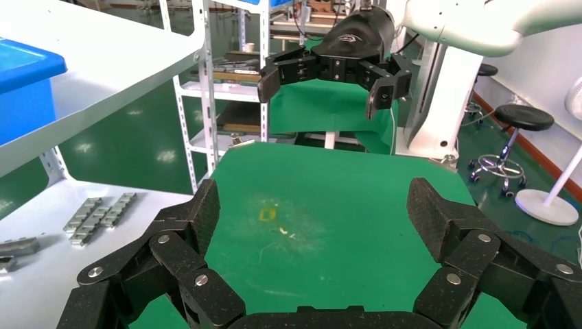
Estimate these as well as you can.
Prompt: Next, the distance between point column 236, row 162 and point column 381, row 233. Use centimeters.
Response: About 38.5 centimeters

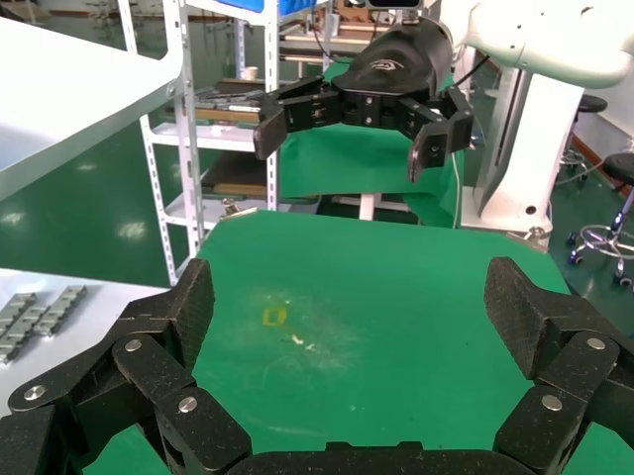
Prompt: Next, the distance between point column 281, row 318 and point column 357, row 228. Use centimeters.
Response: About 27.4 centimeters

